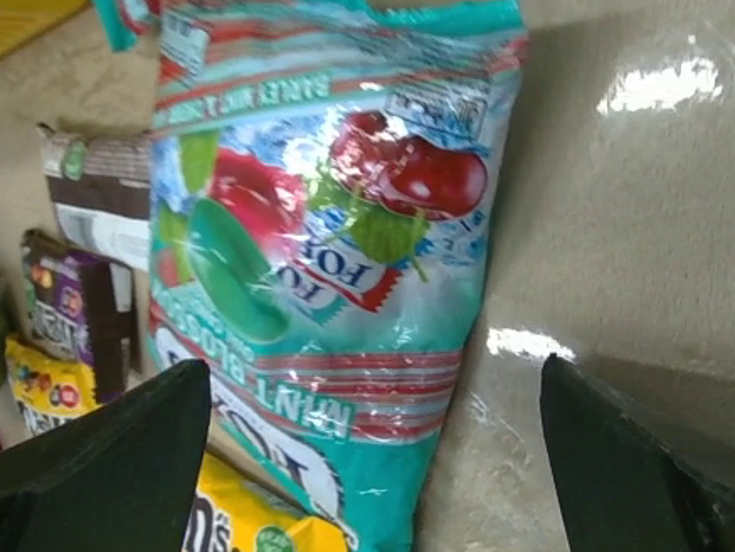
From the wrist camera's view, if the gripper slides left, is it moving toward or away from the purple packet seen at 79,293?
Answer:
Toward
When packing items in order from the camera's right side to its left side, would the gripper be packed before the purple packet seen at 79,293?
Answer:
Yes
